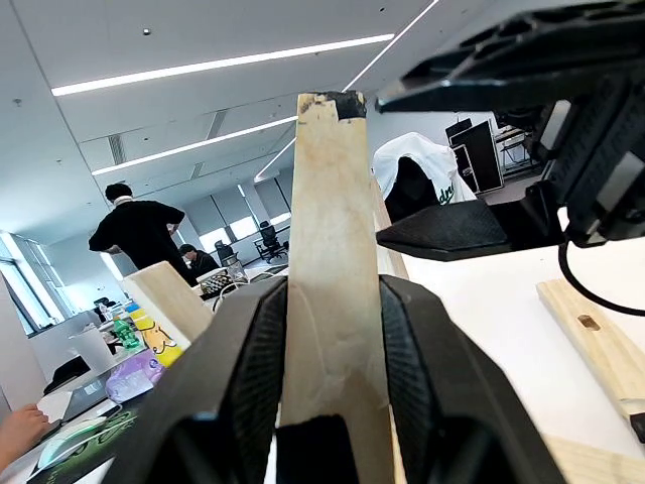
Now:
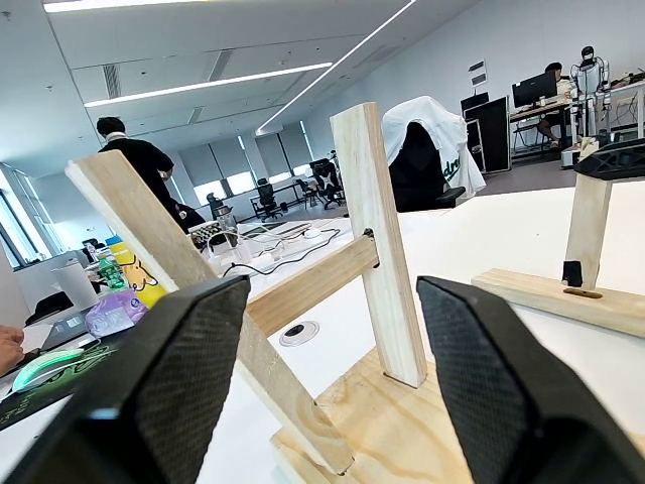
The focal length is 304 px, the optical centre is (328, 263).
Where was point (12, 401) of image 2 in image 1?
[39, 480]
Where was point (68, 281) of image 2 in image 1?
[84, 346]
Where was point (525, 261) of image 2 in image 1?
[532, 287]
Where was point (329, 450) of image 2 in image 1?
out of view
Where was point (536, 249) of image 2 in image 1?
[541, 274]
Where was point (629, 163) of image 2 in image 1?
moved
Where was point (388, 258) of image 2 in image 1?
hidden
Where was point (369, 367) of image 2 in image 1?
hidden
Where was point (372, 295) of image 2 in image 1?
hidden
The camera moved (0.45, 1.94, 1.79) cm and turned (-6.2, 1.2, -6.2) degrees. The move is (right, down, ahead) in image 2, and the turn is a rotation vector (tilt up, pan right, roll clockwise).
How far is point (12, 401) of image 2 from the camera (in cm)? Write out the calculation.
Match in image 1: (39, 480)
Lens distortion: too large to triangulate
Depth ≈ 53.1 cm
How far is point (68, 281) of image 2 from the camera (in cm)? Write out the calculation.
Match in image 1: (84, 346)
Lens distortion: small
Corrected for the turn = (84, 346) rotated by (6.2, -1.2, 6.2) degrees = (72, 286)
Shift in y = 286 - 281 = 5 px, too small to triangulate
Depth ≈ 105.4 cm
